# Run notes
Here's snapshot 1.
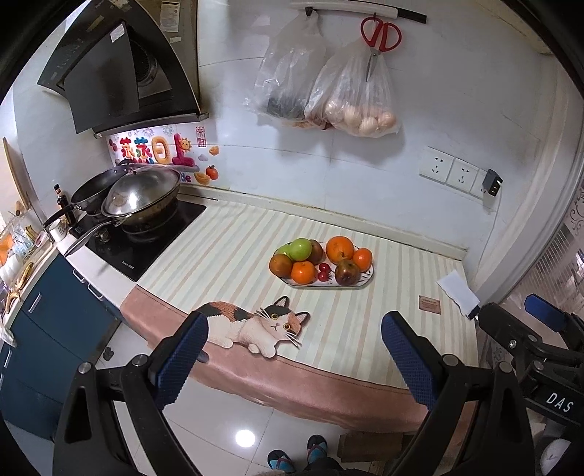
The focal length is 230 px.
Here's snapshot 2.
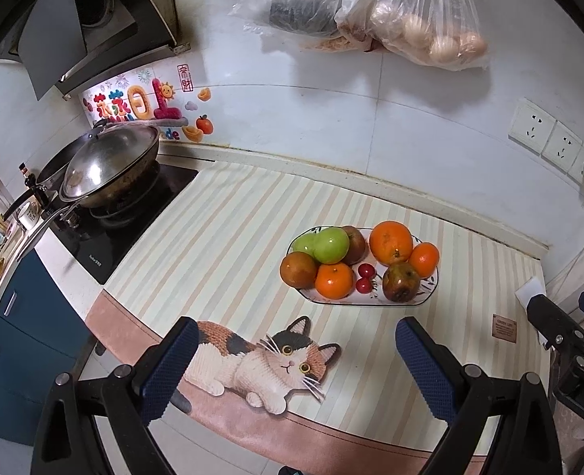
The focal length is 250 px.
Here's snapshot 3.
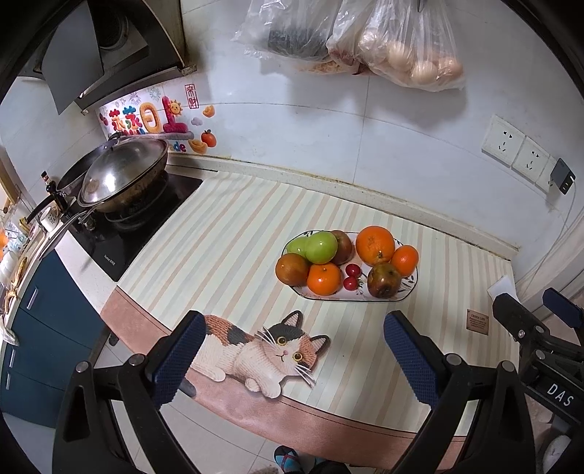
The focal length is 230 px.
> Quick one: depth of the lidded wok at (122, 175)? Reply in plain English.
Seen from the camera, the lidded wok at (122, 175) lies at a depth of 0.418 m.
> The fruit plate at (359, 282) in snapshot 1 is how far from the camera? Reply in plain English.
The depth of the fruit plate at (359, 282) in snapshot 1 is 0.569 m.
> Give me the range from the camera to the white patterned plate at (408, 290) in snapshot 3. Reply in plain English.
The white patterned plate at (408, 290) in snapshot 3 is at a depth of 0.385 m.
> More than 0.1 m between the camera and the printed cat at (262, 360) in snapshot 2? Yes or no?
Yes.
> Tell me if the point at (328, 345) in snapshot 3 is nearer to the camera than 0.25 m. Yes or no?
No.
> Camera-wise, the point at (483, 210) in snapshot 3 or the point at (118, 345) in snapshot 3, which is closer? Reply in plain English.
From the camera's viewpoint, the closer of the point at (483, 210) in snapshot 3 and the point at (118, 345) in snapshot 3 is the point at (483, 210) in snapshot 3.
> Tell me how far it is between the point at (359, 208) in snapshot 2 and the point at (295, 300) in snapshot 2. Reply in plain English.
Taking depth into account, the point at (359, 208) in snapshot 2 and the point at (295, 300) in snapshot 2 are 0.257 m apart.
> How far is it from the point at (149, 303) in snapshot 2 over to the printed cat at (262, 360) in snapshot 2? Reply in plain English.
Straight-line distance, the point at (149, 303) in snapshot 2 to the printed cat at (262, 360) in snapshot 2: 0.245 m.
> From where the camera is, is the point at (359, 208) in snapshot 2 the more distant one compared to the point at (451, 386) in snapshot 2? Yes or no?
Yes.
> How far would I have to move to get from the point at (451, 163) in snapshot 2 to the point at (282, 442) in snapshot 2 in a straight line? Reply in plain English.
The real-world distance between the point at (451, 163) in snapshot 2 and the point at (282, 442) in snapshot 2 is approximately 0.573 m.
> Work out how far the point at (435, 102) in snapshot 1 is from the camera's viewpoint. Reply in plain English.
The z-distance from the camera to the point at (435, 102) in snapshot 1 is 0.393 m.
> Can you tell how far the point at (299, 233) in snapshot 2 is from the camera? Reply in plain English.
The point at (299, 233) in snapshot 2 appears at a camera distance of 0.496 m.
